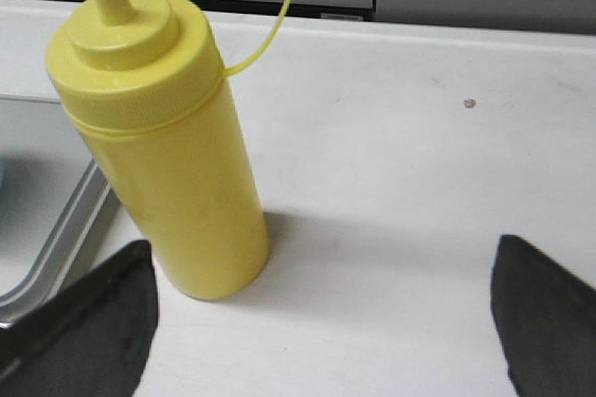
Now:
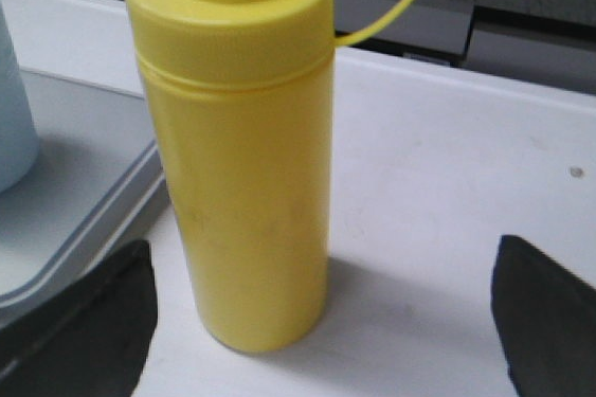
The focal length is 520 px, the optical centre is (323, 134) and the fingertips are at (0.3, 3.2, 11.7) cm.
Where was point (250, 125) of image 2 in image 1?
[169, 150]
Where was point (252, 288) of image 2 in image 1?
[201, 256]
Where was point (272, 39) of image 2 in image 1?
[170, 92]
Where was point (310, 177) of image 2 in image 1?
[227, 172]
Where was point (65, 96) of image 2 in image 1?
[14, 114]
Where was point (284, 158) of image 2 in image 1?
[201, 166]
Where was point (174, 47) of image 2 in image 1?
[96, 111]
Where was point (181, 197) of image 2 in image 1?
[128, 204]
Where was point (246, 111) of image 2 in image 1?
[164, 141]
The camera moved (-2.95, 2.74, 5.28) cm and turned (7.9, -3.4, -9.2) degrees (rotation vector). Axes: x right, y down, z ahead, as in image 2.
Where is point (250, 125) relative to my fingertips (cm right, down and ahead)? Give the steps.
Same point in image 1: (169, 150)
Lens distortion: small
Without the rotation = (169, 150) rotated by (-7.9, 3.4, 9.2) degrees = (194, 199)
Parallax in y = 199 - 125 = 74 px
Pixels from centre = 199 - 134 = 65 px
Depth = (focal length * move down - pixels from centre * move ahead) / parallax = (520 * 2.74 - 65 * 5.28) / 74 = (1424.8 - 343.2) / 74 = 1081.6 / 74 = 14.6 cm
Right of the camera = (x - centre x) * depth / focal length = (250 - 323) * 14.6 / 520 = -2.0 cm
Down from the camera = (y - centre y) * depth / focal length = (125 - 134) * 14.6 / 520 = -0.3 cm
From the fingertips = (right, down, depth) - fingertips = (-2.0, -0.3, 14.6) - (0.3, 3.2, 11.7) = (-2.3, -3.5, 2.9) cm
Between the fingers? no
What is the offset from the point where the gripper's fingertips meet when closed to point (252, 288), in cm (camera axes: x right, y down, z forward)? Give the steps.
Same point in image 1: (201, 256)
Lens distortion: small
Without the rotation = (201, 256) rotated by (-7.9, 3.4, 9.2) degrees = (205, 313)
Parallax in x = 205 - 252 = -47 px
Pixels from centre = 205 - 323 = -118 px
Depth = (focal length * move right - pixels from centre * move ahead) / parallax = (520 * (-2.95) - (-118) * 5.28) / (-47) = (-1534 - (-623.04)) / (-47) = -910.96 / (-47) = 19.4 cm
Right of the camera = (x - centre x) * depth / focal length = (252 - 323) * 19.4 / 520 = -2.6 cm
Down from the camera = (y - centre y) * depth / focal length = (288 - 134) * 19.4 / 520 = 5.7 cm
From the fingertips = (right, down, depth) - fingertips = (-2.6, 5.7, 19.4) - (0.3, 3.2, 11.7) = (-2.9, 2.5, 7.7) cm
Between the fingers? no
